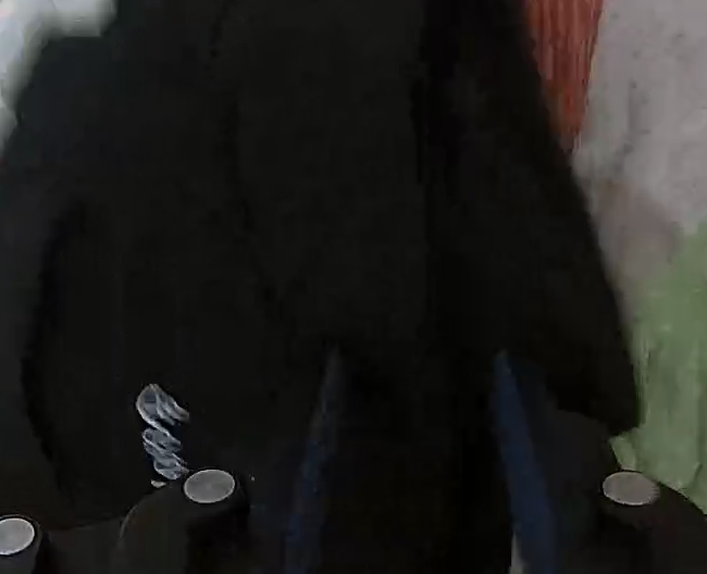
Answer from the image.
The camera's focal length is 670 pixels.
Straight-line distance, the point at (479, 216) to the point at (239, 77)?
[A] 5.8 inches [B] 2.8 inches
B
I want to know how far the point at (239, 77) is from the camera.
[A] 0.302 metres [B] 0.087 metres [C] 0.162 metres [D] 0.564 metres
C
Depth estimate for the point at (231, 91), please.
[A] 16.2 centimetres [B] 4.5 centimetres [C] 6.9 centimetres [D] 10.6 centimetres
A
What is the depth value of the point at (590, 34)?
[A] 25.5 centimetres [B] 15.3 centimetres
B
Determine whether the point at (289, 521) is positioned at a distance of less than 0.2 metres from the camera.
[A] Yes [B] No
A
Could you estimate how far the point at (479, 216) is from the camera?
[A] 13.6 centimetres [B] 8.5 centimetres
A
